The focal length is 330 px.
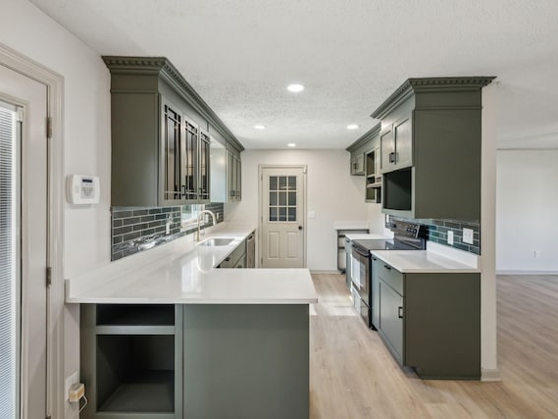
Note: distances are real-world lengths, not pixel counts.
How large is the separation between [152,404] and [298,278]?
114cm

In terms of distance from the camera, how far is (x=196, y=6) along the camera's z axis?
1.60 m

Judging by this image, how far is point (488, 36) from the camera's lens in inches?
72.5

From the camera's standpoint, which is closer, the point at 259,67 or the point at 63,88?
the point at 63,88

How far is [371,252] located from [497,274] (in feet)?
13.5

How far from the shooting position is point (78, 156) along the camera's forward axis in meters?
1.90

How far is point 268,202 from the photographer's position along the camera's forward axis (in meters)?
6.20

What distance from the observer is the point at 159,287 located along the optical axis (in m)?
2.02

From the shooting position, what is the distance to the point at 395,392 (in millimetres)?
2422

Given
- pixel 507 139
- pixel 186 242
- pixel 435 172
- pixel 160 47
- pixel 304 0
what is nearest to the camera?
pixel 304 0

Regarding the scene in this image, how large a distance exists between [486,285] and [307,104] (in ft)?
7.19

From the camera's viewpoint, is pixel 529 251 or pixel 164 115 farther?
pixel 529 251

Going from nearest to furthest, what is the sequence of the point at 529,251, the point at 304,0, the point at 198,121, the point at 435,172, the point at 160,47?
the point at 304,0, the point at 160,47, the point at 435,172, the point at 198,121, the point at 529,251

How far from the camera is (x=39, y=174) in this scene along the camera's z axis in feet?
5.35

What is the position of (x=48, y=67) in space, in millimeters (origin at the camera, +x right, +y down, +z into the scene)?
(-1175, -725, 1683)

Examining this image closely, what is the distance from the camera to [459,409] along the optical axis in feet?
7.24

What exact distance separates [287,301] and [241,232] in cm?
359

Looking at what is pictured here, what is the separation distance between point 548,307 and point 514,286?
3.49 ft

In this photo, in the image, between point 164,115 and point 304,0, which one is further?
point 164,115

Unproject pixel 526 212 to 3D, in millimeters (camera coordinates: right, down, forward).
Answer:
(4544, 54, 5951)

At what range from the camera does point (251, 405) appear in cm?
182

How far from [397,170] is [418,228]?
2.71 feet

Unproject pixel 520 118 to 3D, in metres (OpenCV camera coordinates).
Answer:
(2.79, -1.06, 3.75)
